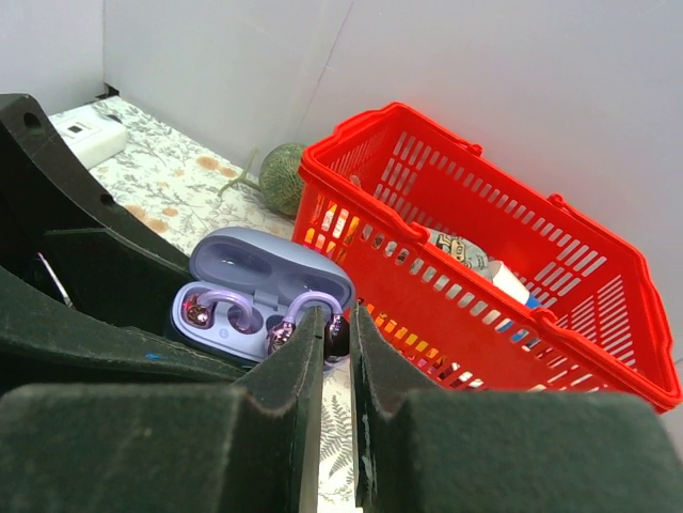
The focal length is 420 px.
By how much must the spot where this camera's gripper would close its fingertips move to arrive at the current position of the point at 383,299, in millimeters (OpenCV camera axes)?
(51, 27, 348)

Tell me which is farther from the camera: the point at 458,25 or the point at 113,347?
the point at 458,25

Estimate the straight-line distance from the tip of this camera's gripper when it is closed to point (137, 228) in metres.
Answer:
0.079

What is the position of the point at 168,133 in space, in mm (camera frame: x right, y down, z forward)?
(-328, -242, 787)

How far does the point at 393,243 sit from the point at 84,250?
0.336m

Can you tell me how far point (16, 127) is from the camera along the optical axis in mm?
121

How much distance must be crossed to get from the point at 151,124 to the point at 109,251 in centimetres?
74.5

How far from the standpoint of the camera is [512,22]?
22.10 inches

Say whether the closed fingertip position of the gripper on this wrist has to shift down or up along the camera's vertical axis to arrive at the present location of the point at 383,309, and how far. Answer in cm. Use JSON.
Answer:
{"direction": "down", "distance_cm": 3.9}

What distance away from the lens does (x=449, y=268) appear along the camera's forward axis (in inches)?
16.42

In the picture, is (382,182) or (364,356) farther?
(382,182)

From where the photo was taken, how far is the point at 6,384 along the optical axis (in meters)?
0.112

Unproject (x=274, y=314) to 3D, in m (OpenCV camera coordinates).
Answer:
(-0.025, 0.020, 0.155)

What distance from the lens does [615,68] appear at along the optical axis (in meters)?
0.550

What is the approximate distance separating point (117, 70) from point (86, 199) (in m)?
0.821

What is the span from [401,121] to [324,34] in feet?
0.584

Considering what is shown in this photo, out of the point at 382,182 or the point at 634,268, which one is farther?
the point at 382,182

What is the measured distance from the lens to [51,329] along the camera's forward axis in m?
0.105

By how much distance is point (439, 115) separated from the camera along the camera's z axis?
65.7 centimetres

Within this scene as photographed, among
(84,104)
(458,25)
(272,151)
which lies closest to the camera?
(458,25)

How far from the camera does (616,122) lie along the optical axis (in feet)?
1.908

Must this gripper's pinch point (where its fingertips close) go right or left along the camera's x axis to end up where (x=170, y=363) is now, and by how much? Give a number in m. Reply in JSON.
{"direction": "left", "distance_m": 0.050}

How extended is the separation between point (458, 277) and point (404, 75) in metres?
0.375

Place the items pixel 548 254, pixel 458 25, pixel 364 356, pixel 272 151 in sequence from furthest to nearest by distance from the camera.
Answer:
pixel 272 151, pixel 548 254, pixel 458 25, pixel 364 356

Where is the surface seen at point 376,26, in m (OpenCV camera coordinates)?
(0.051, -0.348, 0.618)

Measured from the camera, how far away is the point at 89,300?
0.156 m

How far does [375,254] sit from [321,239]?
0.074 metres
